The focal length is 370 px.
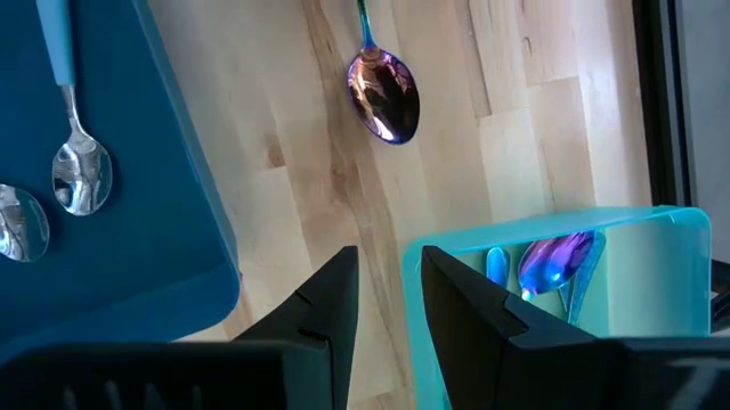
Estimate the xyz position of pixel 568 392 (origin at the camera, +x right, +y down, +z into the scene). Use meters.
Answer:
(0.026, 0.023, 0.046)

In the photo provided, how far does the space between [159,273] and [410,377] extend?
18.1 cm

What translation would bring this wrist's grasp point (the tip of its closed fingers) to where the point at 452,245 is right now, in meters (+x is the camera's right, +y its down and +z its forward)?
(0.045, 0.006, 0.124)

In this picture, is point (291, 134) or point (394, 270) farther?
point (394, 270)

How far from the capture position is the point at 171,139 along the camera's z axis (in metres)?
0.214

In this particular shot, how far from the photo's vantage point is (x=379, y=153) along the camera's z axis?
0.799 ft

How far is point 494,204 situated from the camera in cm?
26.5

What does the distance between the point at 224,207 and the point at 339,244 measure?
0.075 m

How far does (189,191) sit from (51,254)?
82 millimetres

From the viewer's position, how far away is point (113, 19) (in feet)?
0.662

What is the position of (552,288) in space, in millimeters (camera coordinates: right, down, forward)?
(135, 59, 264)

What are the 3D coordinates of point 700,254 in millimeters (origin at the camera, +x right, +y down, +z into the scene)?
(212, 31, 231)

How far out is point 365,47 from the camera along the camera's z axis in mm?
234

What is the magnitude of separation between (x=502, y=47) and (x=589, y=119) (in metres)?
0.087

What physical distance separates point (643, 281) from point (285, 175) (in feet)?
0.964

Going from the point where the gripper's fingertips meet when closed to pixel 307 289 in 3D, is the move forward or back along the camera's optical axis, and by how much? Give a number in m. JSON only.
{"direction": "back", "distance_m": 0.033}

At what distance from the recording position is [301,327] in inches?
2.41

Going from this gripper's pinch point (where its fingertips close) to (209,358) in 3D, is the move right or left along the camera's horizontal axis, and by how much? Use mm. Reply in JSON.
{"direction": "left", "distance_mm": 25}

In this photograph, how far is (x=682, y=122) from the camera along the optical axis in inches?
10.77

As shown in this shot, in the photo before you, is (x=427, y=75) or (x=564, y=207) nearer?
(x=427, y=75)

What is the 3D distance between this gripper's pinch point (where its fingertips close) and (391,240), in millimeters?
143

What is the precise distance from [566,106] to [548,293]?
140mm

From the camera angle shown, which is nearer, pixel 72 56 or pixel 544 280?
pixel 72 56

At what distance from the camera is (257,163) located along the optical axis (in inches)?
8.98

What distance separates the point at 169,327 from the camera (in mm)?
176
